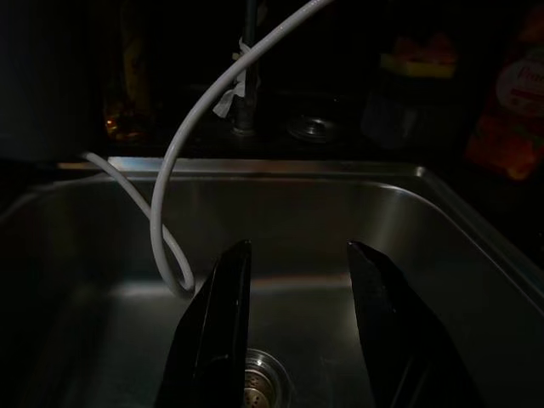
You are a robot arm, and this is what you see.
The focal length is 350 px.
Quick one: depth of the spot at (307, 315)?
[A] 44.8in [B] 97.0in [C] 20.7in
C
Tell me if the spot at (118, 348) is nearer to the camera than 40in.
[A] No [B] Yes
B
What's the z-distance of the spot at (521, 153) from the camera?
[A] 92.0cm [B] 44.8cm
B
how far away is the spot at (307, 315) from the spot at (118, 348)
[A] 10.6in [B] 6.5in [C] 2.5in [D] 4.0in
A
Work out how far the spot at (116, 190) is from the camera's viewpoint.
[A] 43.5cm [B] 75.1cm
A
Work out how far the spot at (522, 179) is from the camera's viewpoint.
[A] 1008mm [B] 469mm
B
